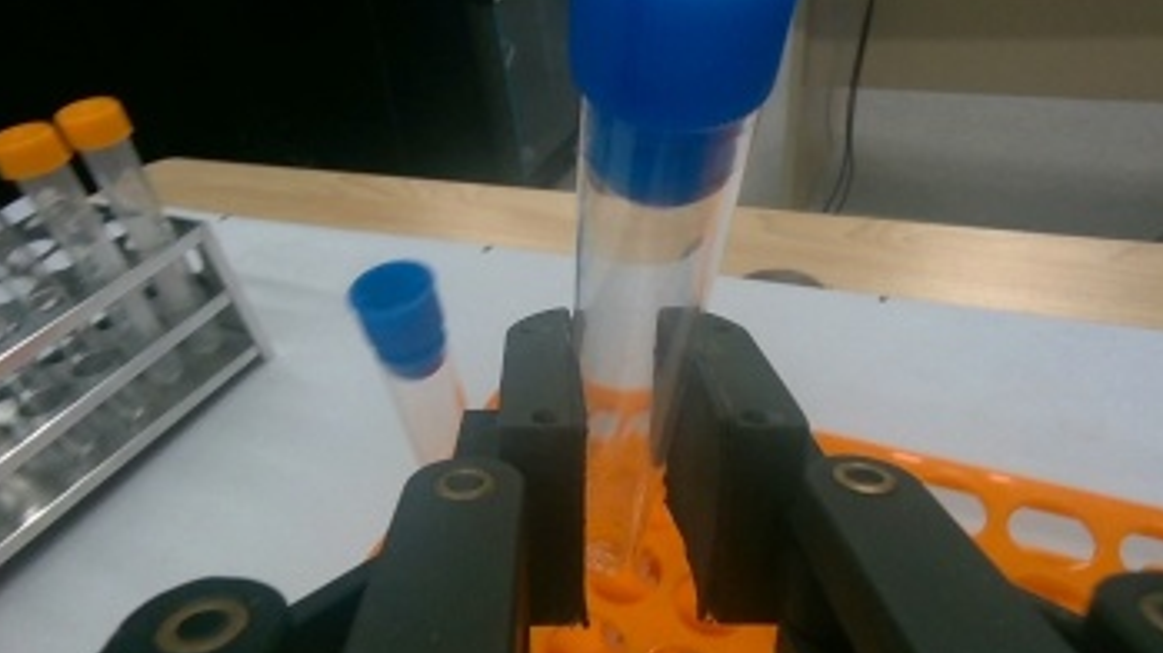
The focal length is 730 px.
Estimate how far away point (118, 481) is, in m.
0.29
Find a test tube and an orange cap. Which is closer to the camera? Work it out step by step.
Test tube: at (394, 304), depth ~ 13.4 cm
Orange cap: at (28, 151), depth ~ 24.1 cm
Depths: 13.4 < 24.1
Closer: test tube
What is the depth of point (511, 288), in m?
0.36
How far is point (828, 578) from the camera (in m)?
0.07
